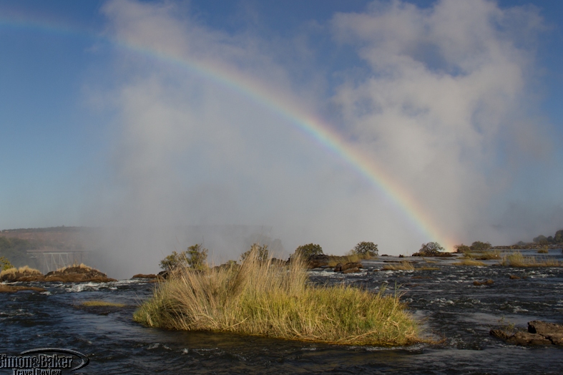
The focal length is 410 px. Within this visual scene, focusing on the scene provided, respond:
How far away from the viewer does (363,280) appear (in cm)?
2182

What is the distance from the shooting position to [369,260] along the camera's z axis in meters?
42.6

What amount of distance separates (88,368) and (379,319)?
5.67m

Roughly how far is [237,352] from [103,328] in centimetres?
491

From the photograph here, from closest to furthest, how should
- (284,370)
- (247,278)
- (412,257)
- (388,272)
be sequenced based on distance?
(284,370)
(247,278)
(388,272)
(412,257)

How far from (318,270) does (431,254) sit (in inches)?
1139

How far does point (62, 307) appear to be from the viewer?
49.6 ft

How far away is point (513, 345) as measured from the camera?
8.32m

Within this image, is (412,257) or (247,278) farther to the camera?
(412,257)

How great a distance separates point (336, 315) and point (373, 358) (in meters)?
1.74

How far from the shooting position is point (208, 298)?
10.8 meters

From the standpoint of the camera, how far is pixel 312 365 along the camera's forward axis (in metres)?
7.08

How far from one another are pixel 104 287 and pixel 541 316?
66.0 ft

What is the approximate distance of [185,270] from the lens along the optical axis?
11596 mm

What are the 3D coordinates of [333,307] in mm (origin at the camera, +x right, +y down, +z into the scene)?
(1155, 2694, 9296)

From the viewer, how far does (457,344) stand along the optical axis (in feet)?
27.8

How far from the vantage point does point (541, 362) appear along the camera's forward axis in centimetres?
713

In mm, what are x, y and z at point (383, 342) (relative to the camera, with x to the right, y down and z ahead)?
(2075, 3149, 8412)

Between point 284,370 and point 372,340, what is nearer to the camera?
point 284,370

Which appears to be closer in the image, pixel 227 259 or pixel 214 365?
pixel 214 365

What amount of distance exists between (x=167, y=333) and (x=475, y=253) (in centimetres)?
5350

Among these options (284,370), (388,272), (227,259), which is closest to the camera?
(284,370)

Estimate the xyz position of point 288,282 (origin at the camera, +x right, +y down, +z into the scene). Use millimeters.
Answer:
(184, 2445, 10656)
